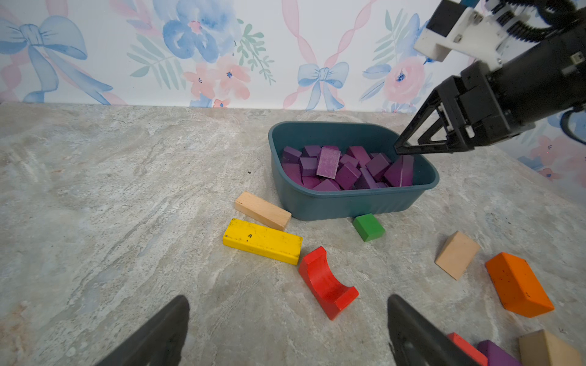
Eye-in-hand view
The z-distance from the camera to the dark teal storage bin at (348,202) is 26.0 centimetres.
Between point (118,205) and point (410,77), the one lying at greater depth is point (410,77).
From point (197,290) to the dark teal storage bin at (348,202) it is 19.2 centimetres.
